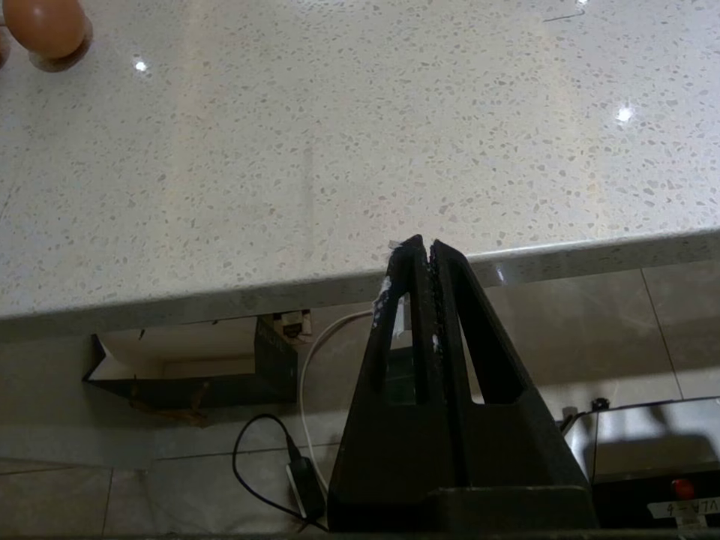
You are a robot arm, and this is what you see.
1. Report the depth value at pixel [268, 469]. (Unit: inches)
About 42.9 in.
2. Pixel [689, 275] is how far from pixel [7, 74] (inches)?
About 49.0 in.
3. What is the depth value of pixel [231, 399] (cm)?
About 107.6 cm.
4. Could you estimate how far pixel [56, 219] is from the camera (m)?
About 0.291 m.
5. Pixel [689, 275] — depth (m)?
About 1.070 m.
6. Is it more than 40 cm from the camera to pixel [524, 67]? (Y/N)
N.
